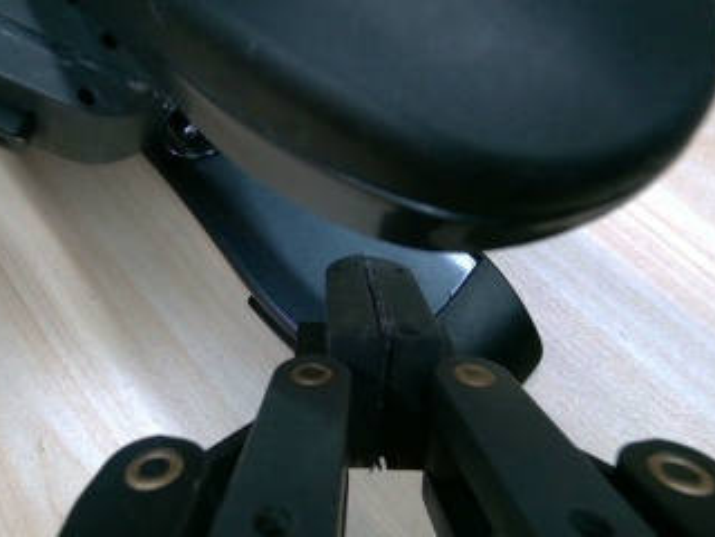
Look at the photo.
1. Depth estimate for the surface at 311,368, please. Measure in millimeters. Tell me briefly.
About 71 mm from the camera.
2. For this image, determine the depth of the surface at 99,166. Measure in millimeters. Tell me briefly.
That's 152 mm.
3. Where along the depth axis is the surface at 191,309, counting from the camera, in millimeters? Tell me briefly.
133 mm from the camera.
